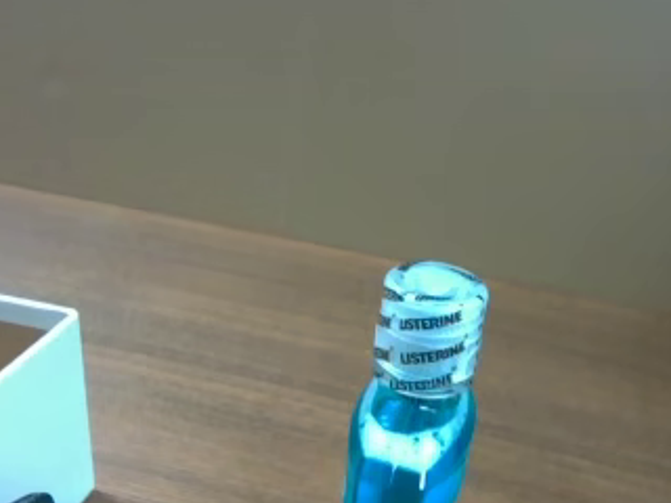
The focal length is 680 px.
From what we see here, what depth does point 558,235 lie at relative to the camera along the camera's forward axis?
58.3 cm

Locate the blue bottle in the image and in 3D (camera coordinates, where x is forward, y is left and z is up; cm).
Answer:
(414,483), at (19.4, -2.3, -6.7)

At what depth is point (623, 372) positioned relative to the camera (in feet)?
1.605

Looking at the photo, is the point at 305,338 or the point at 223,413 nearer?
the point at 223,413

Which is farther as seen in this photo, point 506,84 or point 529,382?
point 506,84

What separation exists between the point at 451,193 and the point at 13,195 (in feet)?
1.393

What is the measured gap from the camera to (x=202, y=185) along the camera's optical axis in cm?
65.9

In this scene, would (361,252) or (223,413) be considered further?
(361,252)

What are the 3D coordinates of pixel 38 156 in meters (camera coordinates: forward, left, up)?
(0.697, 0.285, 0.092)

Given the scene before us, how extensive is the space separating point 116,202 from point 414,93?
316mm

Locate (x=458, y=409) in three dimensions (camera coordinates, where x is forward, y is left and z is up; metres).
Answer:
(0.201, -0.037, -0.048)

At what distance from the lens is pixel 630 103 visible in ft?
1.721

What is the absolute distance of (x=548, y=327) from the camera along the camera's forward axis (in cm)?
54.2

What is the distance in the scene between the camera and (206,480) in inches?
14.22

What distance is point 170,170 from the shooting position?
66.2cm

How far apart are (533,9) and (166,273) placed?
1.179 ft

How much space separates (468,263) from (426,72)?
0.174 metres

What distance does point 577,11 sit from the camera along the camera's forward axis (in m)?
0.510
